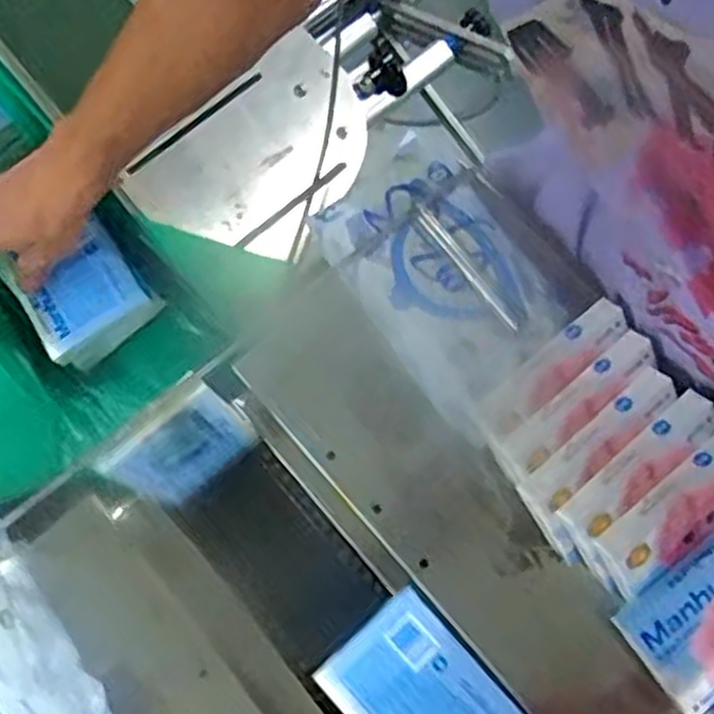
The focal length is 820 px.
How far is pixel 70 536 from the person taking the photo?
0.660 m

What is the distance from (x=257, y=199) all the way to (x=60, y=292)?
19.9cm

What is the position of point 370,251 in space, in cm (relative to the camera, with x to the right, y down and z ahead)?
(0.9, -7.1, 54.6)

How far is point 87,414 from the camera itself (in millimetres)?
652

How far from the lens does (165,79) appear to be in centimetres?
49.8

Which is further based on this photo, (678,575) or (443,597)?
(443,597)

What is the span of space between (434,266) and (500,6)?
19.2 cm

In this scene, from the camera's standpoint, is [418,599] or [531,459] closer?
[531,459]

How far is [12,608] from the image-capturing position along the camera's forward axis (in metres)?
0.537

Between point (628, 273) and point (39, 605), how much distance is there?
0.444 meters

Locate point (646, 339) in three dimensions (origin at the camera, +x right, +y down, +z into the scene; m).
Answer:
(0.183, -0.011, 0.515)

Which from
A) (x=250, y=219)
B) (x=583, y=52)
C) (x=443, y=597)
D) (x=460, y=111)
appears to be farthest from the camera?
(x=460, y=111)

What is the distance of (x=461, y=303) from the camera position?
52.3 centimetres

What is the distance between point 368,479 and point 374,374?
0.077 metres

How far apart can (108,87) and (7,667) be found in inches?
14.33

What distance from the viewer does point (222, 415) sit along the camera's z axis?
0.584 meters

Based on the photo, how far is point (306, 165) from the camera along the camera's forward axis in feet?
2.510

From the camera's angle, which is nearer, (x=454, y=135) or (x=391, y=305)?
(x=391, y=305)

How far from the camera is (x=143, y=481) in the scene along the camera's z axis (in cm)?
57.2

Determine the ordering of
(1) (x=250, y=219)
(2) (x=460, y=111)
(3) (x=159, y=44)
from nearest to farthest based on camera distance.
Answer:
(3) (x=159, y=44)
(1) (x=250, y=219)
(2) (x=460, y=111)

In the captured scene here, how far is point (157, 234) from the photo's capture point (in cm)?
66.7

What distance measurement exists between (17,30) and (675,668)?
80.1cm

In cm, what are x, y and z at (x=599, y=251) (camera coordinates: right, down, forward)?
(15.6, -6.8, 52.4)
